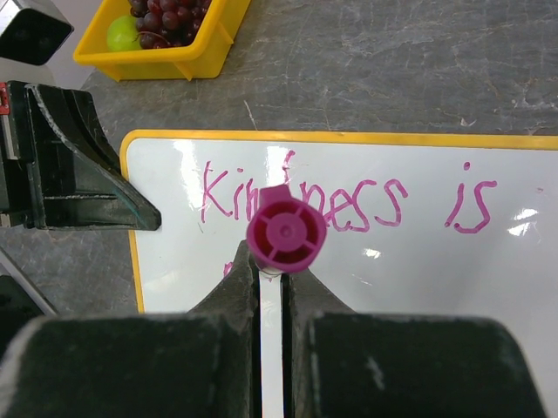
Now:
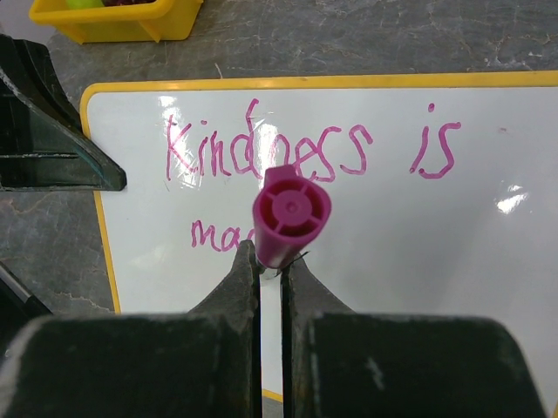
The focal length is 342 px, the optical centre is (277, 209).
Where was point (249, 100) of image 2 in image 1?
[286, 151]
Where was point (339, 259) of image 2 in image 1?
[372, 306]
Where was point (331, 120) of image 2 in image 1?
[367, 174]
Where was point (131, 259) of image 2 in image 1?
[164, 296]
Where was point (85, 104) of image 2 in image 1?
[125, 148]
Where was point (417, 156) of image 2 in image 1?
[452, 211]
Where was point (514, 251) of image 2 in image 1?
[556, 309]
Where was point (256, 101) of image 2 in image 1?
[293, 153]
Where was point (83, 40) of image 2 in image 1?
[119, 77]
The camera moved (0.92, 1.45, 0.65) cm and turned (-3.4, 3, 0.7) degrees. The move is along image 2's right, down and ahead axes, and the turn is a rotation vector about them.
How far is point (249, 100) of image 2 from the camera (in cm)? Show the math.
In image 1: (286, 151)
Lens distortion: small
With the camera's turn undone = (286, 151) rotated by (3.4, -3, -0.7) degrees = (267, 130)
Disparity in y = 130 - 100 = 30 px
Pixels from centre = 130 - 209 = -79 px
Depth = (focal length · move down - pixels from centre · move ahead) / disparity = (342 · 1.45 - (-79) · 0.65) / 30 = (495.9 - (-51.35)) / 30 = 547.25 / 30 = 18.2 cm
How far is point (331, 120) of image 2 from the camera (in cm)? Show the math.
In image 1: (367, 174)
Lens distortion: small
With the camera's turn undone = (367, 174) rotated by (3.4, -3, -0.7) degrees = (348, 153)
Disparity in y = 153 - 120 = 33 px
Pixels from centre = 153 - 209 = -56 px
Depth = (focal length · move down - pixels from centre · move ahead) / disparity = (342 · 1.45 - (-56) · 0.65) / 33 = (495.9 - (-36.4)) / 33 = 532.3 / 33 = 16.1 cm
